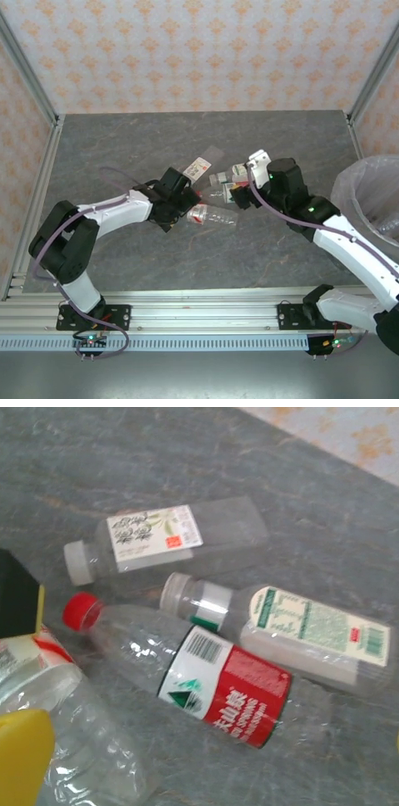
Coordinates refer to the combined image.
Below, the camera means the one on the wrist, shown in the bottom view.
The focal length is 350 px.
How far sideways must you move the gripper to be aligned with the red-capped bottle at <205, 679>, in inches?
0.6 in to the left
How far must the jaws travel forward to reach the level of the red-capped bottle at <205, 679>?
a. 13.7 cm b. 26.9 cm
a.
